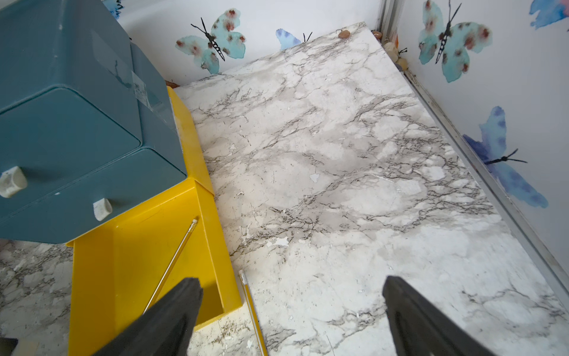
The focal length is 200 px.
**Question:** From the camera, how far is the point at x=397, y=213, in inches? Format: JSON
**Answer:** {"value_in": 11.1}

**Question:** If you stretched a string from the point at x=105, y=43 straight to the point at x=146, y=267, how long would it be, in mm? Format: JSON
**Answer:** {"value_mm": 280}

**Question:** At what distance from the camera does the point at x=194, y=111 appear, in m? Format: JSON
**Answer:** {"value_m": 0.433}

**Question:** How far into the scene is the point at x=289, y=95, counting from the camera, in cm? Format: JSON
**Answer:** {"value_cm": 40.5}

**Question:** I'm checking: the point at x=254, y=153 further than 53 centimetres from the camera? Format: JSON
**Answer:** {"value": false}

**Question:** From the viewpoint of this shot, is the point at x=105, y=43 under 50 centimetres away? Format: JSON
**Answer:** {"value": true}

